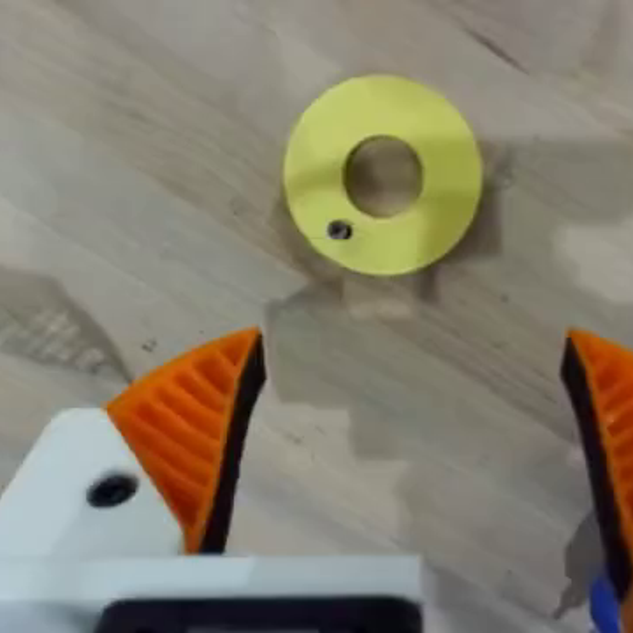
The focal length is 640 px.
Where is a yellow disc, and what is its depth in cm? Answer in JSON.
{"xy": [378, 104], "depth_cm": 28.0}
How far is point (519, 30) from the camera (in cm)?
28.9
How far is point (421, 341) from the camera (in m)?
0.316
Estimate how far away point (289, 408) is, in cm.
32.3
